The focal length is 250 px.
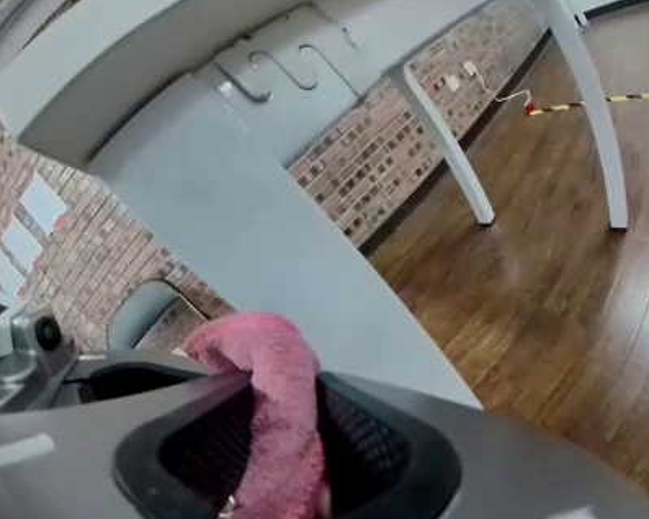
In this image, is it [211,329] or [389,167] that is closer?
[211,329]

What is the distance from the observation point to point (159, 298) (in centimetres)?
95.7

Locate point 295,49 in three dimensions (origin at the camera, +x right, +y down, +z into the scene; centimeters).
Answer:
(-1.0, -8.6, 8.2)

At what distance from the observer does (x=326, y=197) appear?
127.1cm

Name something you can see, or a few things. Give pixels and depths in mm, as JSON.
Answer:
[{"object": "pink cloth", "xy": [277, 469], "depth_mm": 80}]

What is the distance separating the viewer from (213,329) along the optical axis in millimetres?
103

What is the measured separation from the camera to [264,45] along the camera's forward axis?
0.08m

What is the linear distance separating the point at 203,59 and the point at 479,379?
790 mm

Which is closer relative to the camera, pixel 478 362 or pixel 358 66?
pixel 358 66

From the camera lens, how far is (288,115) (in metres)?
0.09

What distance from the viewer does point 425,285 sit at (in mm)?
974

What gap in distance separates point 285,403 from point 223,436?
27 millimetres

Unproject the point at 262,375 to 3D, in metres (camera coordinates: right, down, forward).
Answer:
(-0.024, 0.047, 0.092)

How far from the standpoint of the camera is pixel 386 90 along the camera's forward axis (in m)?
1.24

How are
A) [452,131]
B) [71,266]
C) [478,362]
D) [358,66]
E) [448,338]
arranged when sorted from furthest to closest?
[452,131], [71,266], [448,338], [478,362], [358,66]

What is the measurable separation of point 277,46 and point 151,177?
7.2cm

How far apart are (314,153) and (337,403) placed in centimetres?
126.4

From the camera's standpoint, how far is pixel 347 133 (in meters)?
1.23
